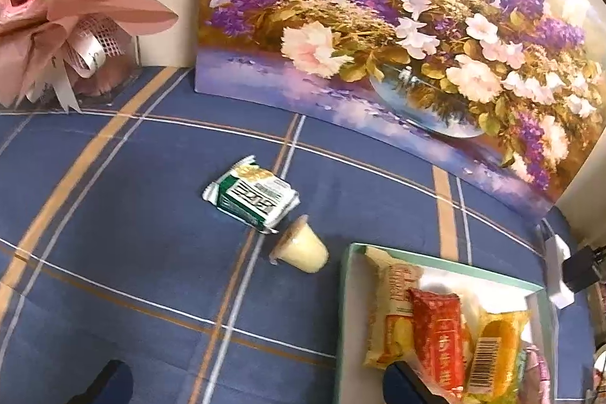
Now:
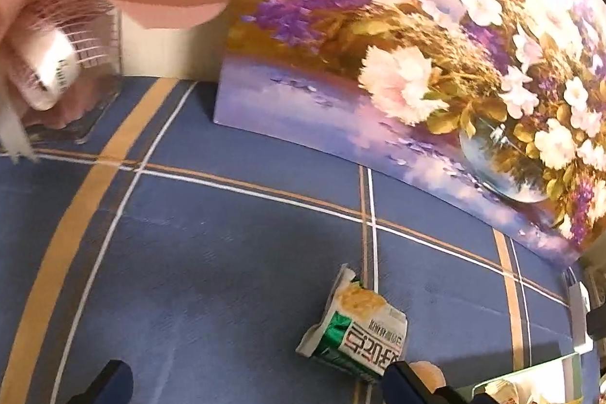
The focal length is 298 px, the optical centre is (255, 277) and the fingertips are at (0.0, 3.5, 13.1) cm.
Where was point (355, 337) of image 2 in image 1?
[240, 188]
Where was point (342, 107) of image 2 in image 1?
[275, 72]
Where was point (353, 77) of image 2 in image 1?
[277, 50]
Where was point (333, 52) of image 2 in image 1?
[261, 36]
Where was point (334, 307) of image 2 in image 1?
[230, 172]
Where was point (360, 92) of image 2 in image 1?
[285, 59]
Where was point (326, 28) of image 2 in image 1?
[255, 21]
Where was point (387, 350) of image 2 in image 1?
[266, 201]
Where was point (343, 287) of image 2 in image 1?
[242, 165]
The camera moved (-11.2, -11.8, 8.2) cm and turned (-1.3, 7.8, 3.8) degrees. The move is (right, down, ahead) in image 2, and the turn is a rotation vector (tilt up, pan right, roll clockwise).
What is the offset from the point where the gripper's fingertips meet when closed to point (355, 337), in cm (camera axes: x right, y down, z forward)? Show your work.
Same point in image 1: (240, 188)
Lens distortion: small
Without the rotation = (240, 188) rotated by (1.3, -7.8, -3.8) degrees = (192, 182)
Disparity in x = 192 - 355 = -163 px
Pixels from centre = 192 - 255 = -63 px
Depth = (focal length * move right - pixels from centre * move ahead) / disparity = (298 * (-11.2) - (-63) * 8.2) / (-163) = (-3337.6 - (-516.6)) / (-163) = -2821 / (-163) = 17.3 cm
Right of the camera: about 6.1 cm
Down from the camera: about 3.6 cm
From the fingertips = (right, down, depth) - fingertips = (6.1, 3.6, 17.3) - (0.0, 3.5, 13.1) = (6.1, 0.1, 4.2) cm
Between the fingers? no
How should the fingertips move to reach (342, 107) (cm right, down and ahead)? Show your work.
Same point in image 1: (275, 72)
Lens distortion: too large to triangulate
Depth by eye: about 22.3 cm
Right of the camera: about 7.6 cm
Down from the camera: about -14.9 cm
From the fingertips = (right, down, depth) - fingertips = (7.6, -14.9, 22.3) - (0.0, 3.5, 13.1) = (7.6, -18.4, 9.2) cm
Between the fingers? no
